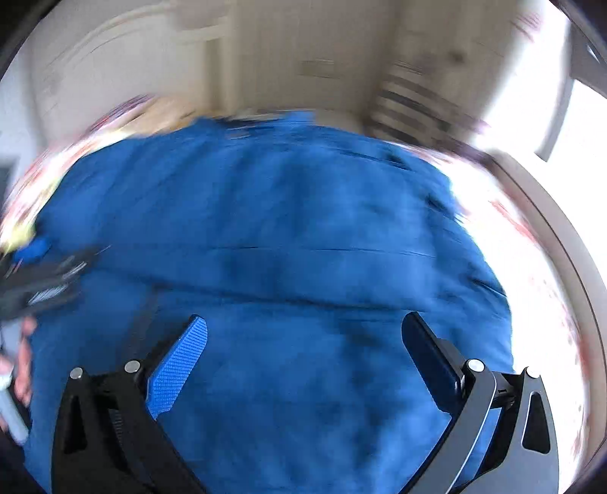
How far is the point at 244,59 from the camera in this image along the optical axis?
72.9 centimetres

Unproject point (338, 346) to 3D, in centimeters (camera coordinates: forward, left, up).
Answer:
(11.5, -1.7, -4.8)

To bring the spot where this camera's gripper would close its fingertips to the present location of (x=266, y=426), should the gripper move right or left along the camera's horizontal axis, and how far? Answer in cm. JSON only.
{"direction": "left", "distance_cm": 1.9}

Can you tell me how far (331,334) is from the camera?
4.69 inches

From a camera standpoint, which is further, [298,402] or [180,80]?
[180,80]

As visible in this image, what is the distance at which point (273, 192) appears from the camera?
16.8cm

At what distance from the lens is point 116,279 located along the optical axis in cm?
13.5

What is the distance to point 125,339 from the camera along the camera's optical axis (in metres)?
0.107

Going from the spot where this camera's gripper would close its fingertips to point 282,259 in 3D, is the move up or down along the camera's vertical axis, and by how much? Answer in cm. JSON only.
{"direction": "up", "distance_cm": 3.3}

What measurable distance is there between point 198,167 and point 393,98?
0.746 meters

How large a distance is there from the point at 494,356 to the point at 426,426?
2.62 inches

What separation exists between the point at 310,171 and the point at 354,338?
130mm

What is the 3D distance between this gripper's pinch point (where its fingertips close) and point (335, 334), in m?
0.019

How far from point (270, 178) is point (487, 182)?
40.4cm

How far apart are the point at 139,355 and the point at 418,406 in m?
0.156

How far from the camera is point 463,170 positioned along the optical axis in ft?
1.108

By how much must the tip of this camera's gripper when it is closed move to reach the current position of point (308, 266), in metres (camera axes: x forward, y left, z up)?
(0.010, -0.001, 0.028)

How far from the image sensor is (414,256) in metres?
0.148

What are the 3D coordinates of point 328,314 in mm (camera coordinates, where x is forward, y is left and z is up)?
(127, -13, -34)

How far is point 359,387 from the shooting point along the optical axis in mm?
101

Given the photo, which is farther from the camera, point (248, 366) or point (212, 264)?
point (212, 264)

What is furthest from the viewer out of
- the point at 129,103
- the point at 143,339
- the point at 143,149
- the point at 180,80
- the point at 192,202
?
the point at 180,80

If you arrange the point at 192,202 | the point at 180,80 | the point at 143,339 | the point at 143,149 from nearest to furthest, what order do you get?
the point at 143,339 → the point at 192,202 → the point at 143,149 → the point at 180,80

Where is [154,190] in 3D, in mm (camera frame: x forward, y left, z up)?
(165, 128, 53)

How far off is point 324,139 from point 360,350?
0.808 feet

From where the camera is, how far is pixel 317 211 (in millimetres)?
156

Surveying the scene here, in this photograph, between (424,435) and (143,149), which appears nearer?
(424,435)
